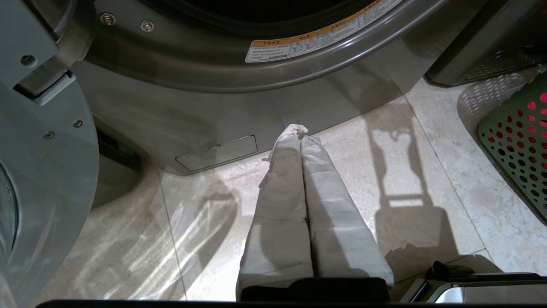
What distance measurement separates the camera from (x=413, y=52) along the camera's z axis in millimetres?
510

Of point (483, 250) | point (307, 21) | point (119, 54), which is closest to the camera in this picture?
point (119, 54)

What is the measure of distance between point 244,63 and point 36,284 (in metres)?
0.358

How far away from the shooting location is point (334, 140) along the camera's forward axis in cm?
71.3

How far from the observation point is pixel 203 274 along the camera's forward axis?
0.621 m

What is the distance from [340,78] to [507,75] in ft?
1.924

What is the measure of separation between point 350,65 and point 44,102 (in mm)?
397

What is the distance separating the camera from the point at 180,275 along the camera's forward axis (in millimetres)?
622

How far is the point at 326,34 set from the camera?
1.343 feet

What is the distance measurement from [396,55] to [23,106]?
512 mm

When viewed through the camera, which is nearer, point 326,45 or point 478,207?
point 326,45

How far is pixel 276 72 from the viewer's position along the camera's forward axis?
1.384ft

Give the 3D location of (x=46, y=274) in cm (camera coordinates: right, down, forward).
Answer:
(-24.9, 13.1, 30.0)

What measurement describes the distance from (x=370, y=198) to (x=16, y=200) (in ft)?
2.060

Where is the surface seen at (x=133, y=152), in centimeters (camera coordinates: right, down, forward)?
(-32.6, -0.7, 64.2)

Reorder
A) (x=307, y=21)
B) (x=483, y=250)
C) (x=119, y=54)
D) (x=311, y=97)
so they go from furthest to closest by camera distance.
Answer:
1. (x=483, y=250)
2. (x=311, y=97)
3. (x=307, y=21)
4. (x=119, y=54)

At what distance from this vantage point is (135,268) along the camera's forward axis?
0.627m

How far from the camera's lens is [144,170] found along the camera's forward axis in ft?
2.266

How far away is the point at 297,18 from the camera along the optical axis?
366 mm

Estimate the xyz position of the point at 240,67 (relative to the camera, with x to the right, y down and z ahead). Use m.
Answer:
(-0.048, -0.125, 0.398)

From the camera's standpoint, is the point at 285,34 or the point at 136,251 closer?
the point at 285,34

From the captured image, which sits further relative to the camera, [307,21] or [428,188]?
[428,188]

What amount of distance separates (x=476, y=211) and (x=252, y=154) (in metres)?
0.552
